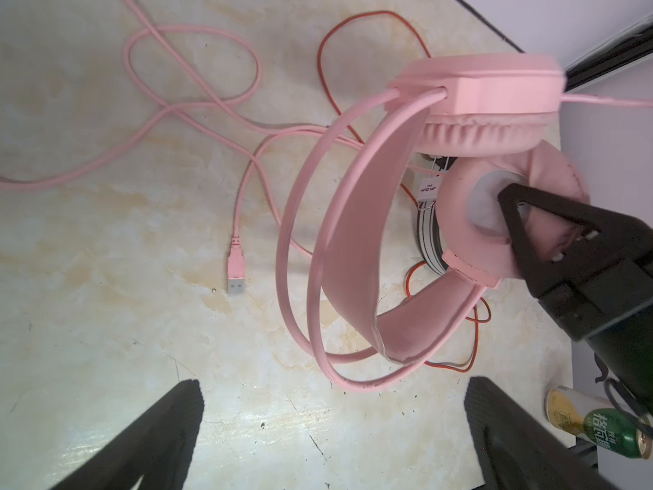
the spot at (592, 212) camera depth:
17.0 cm
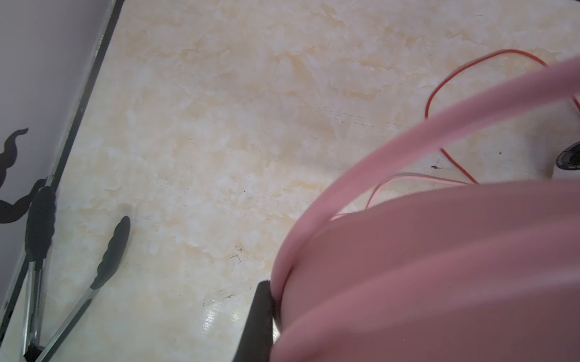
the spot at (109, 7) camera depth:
38.5 cm
